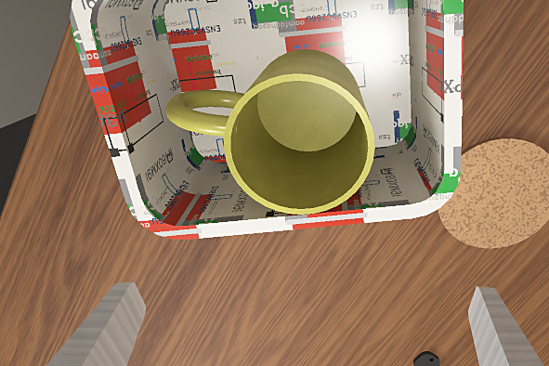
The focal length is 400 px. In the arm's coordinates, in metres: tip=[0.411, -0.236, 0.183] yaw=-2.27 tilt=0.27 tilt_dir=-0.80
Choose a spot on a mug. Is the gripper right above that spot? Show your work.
Mug: pixel (290, 132)
Where the gripper would land: (316, 139)
Offset right in the picture ≈ -0.017 m
Offset up in the picture ≈ 0.004 m
Picture right, in the arm's axes = (cos(yaw), sin(yaw)) = (cos(-2.27), sin(-2.27)) = (-0.644, -0.765)
Picture up, in the arm's axes = (-sin(yaw), cos(yaw)) = (0.765, -0.644)
Move = offset right × picture right + offset up × picture up = -0.017 × (-0.644, -0.765) + 0.004 × (0.765, -0.644) = (0.014, 0.010) m
Target = tip + move = (0.411, -0.236) + (0.014, 0.010) = (0.425, -0.226) m
Length of the move = √(0.014² + 0.010²) = 0.017 m
Lined up (within 0.02 m)? 0.017 < 0.02, so yes
